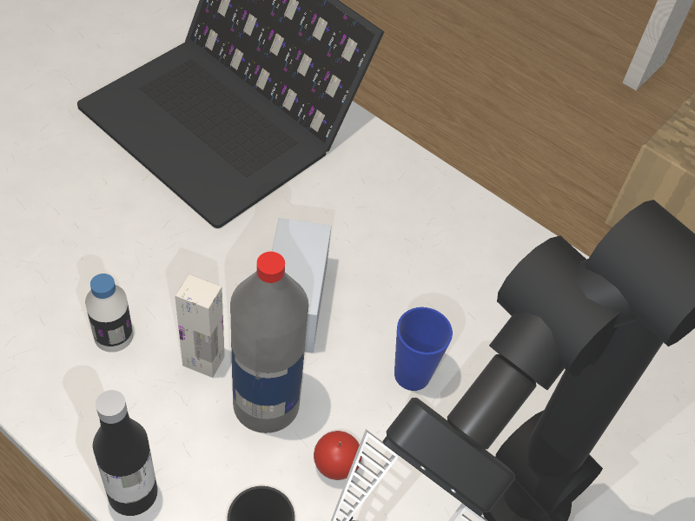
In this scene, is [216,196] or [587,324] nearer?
[587,324]

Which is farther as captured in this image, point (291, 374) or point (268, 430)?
point (268, 430)

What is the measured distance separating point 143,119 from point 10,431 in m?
0.56

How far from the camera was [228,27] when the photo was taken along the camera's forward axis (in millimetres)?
1560

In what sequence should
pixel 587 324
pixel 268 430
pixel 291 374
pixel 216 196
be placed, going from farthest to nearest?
pixel 216 196 → pixel 268 430 → pixel 291 374 → pixel 587 324

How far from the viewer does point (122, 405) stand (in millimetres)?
957

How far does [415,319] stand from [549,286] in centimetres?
44.6

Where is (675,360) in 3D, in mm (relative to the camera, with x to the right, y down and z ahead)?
(467, 143, 1326)

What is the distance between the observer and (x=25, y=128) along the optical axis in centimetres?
148.7

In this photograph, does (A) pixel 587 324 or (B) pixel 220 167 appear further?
(B) pixel 220 167

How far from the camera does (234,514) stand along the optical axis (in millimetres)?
1074

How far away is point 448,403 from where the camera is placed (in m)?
1.25

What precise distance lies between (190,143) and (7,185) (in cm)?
28.4

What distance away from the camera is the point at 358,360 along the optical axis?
4.204ft

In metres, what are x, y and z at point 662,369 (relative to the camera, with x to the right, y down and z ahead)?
(0.445, 0.154, 1.315)

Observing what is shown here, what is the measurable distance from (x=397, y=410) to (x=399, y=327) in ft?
0.42

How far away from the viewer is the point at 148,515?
3.696ft

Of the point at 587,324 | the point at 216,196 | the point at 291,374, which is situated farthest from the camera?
the point at 216,196

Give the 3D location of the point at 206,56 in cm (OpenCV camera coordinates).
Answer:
(-24.3, -35.1, 160.3)

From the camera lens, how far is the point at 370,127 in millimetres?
1554

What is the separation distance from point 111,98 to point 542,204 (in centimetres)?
130.3

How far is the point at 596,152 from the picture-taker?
2.59m

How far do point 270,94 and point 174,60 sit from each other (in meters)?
0.19
